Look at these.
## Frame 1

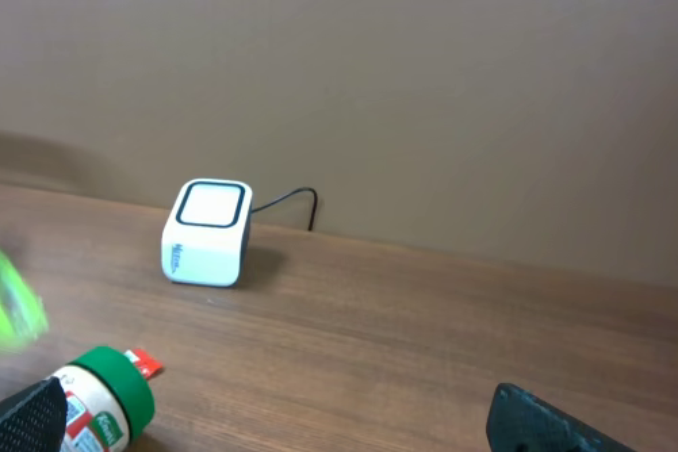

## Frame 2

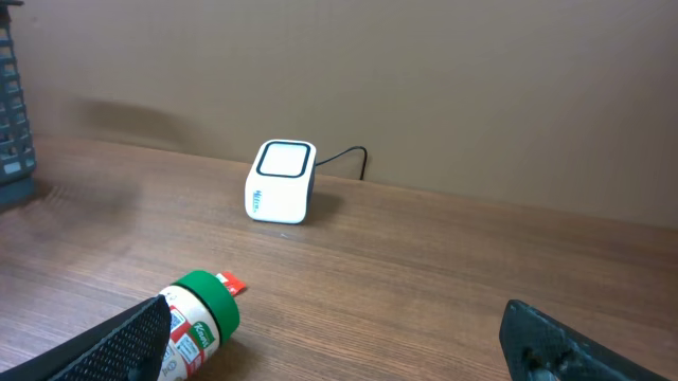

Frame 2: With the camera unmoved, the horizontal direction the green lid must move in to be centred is right.
